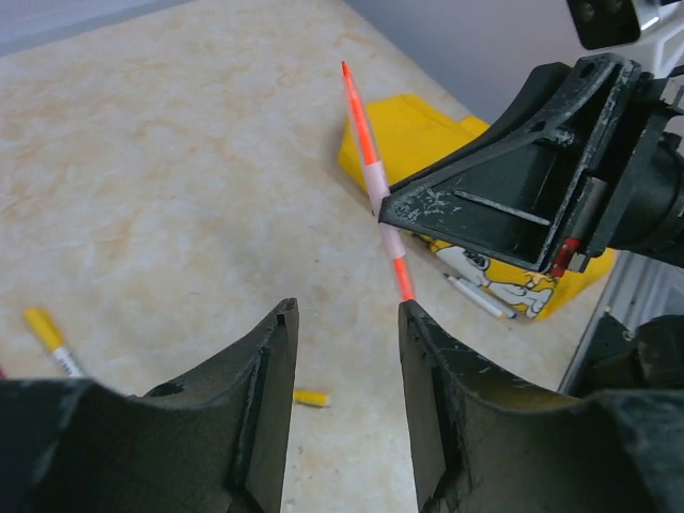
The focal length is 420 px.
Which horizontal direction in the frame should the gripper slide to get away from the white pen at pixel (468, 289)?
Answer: Left
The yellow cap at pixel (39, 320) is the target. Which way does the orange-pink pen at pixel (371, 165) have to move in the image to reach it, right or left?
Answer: Left
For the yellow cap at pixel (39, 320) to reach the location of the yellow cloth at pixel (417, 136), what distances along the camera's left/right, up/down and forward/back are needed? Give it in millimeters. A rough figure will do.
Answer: Right 344mm; up 210mm; forward 207mm
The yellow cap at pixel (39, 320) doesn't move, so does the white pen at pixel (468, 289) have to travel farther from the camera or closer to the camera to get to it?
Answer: Closer
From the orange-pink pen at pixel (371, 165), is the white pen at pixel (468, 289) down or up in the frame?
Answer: Down
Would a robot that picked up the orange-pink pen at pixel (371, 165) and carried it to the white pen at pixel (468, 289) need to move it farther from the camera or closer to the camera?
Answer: Farther
